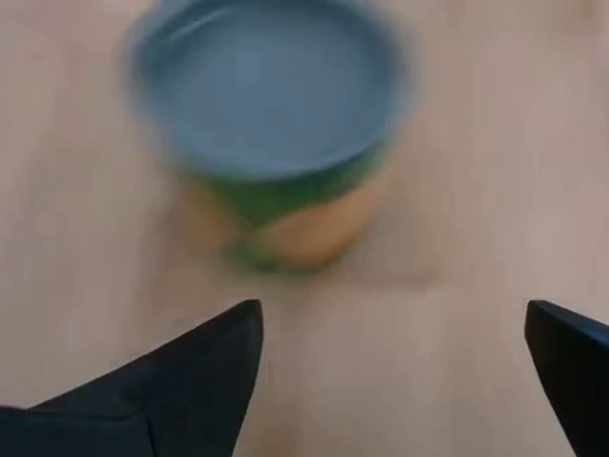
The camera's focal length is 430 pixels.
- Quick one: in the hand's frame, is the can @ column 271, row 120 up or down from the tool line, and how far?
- up: 47 millimetres
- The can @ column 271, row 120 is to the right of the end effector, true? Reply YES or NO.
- NO
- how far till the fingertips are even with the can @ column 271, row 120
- 10 millimetres
